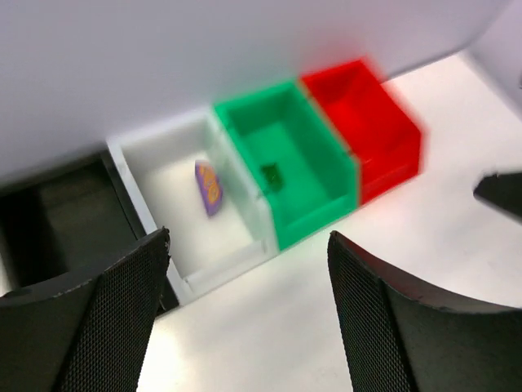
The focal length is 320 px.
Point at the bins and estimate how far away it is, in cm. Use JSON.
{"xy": [318, 216], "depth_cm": 38.0}
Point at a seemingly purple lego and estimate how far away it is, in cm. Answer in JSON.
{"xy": [210, 188], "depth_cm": 38.4}
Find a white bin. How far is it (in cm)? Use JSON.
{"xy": [175, 208], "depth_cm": 40.1}
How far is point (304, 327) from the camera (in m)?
0.369
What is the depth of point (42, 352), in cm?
6.5
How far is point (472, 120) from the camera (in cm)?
54.6
